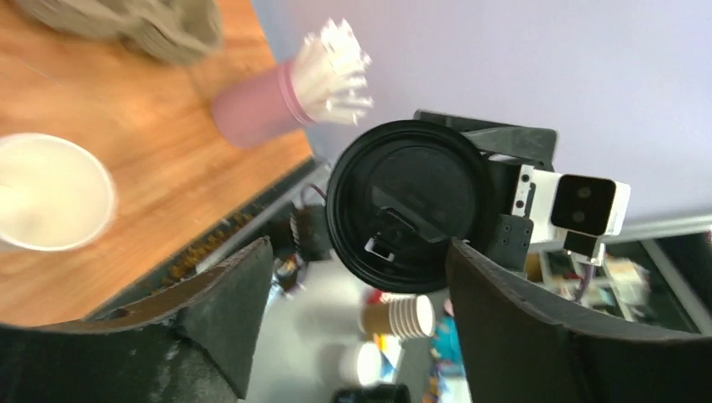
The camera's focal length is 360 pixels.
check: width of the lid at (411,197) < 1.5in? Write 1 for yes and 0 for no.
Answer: 0
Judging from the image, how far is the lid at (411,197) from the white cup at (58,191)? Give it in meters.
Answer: ~0.281m
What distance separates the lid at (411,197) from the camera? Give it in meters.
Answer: 0.200m or so.
